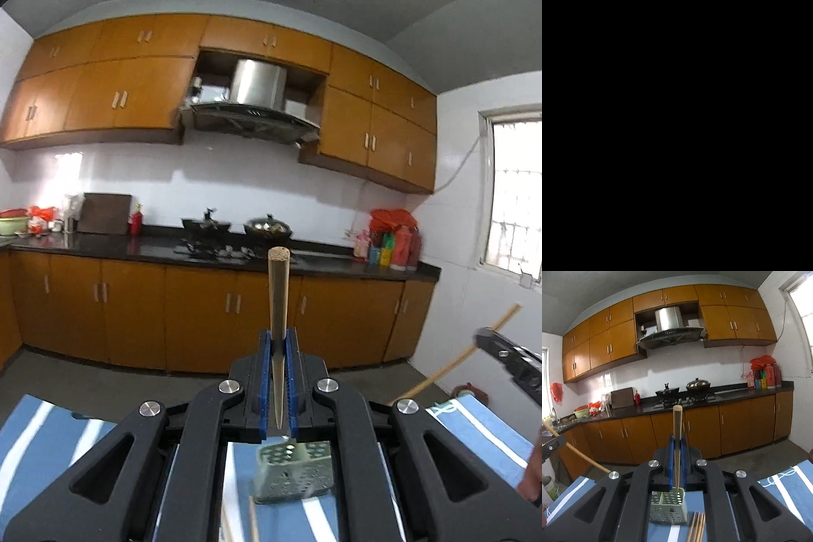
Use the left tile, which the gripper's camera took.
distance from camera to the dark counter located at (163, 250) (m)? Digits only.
1.379
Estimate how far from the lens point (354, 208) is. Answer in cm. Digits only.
205.7
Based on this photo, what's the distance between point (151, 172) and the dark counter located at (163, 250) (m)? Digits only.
0.679
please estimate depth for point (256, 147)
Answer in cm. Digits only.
175.6
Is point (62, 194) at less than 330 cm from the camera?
Yes.
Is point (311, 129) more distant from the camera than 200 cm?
No.
